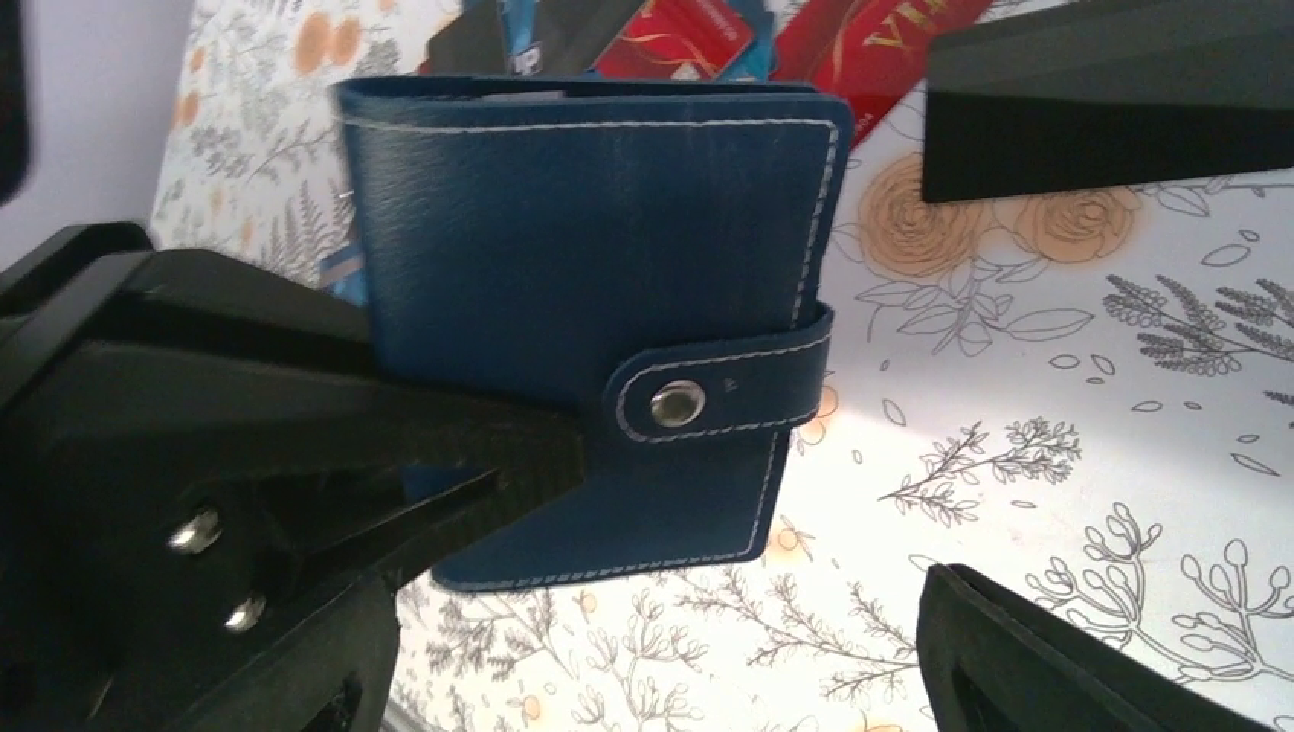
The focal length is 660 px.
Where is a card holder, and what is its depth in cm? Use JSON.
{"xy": [595, 214], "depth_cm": 9.9}
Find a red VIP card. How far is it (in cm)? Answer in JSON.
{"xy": [685, 37], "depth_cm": 25.2}
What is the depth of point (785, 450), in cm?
13.4
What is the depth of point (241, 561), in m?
0.110
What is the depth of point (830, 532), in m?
0.207
